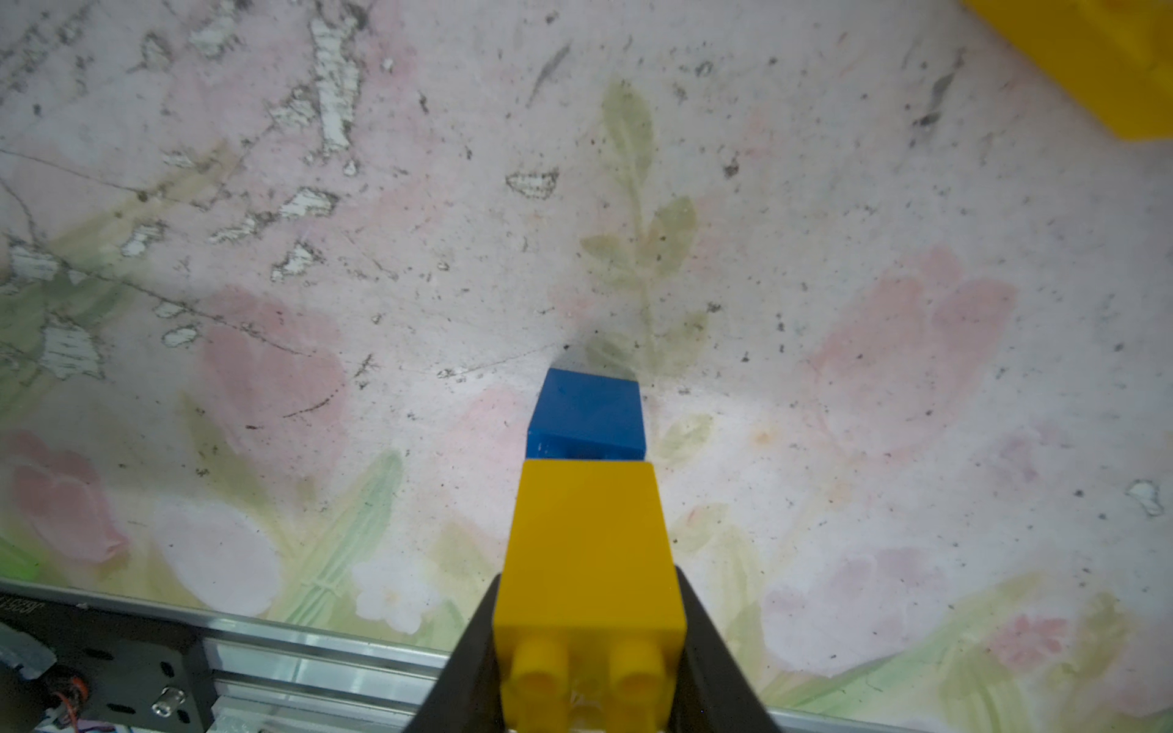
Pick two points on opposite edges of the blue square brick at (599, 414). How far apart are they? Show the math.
Physical size ≈ 3.2 cm
Edges: (533, 413), (642, 415)
Size in the image = √((642 - 533)² + (415 - 413)²) = 109 px
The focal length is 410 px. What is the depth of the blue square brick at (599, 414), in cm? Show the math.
Depth = focal length · physical size / size in the image = 410 · 3.2 / 109 = 12.0 cm
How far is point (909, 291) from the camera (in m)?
0.125
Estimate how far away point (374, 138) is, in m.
0.121
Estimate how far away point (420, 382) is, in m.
0.149
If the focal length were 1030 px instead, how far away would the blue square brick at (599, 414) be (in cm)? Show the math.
Depth = focal length · physical size / size in the image = 1030 · 3.2 / 109 = 30.2 cm
